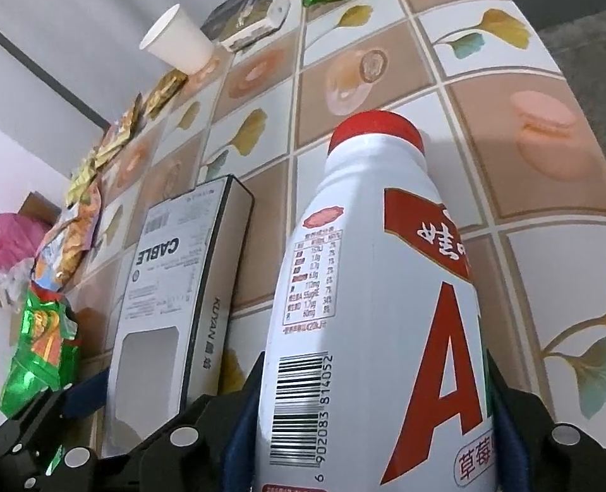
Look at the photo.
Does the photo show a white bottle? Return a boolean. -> True
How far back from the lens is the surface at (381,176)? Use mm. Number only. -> 106
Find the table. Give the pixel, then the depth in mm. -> (558,204), 133 millimetres
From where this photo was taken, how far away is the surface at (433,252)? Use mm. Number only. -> 94
